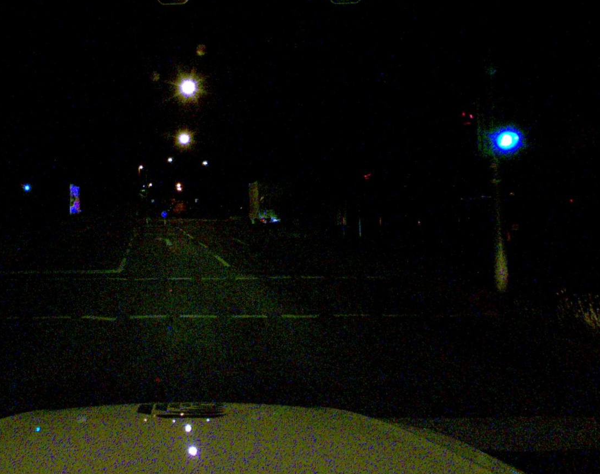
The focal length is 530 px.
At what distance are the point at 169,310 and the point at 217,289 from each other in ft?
6.82

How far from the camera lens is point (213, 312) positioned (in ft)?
25.1

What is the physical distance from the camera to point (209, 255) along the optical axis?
16345 mm

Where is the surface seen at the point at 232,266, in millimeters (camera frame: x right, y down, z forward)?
(-1688, 747, 13232)

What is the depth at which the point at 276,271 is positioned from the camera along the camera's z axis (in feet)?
41.1

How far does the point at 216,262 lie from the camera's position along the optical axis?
14405mm

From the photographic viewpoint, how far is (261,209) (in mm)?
31884

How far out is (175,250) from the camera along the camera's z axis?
1795 cm

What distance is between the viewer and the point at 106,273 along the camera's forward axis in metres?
11.6

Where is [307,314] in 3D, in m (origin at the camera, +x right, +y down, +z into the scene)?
(0.07, 1.07, 7.78)

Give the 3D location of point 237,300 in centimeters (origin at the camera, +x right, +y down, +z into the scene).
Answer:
(-102, 102, 872)

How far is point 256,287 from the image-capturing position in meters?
10.1

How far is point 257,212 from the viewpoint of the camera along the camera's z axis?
33.0 metres
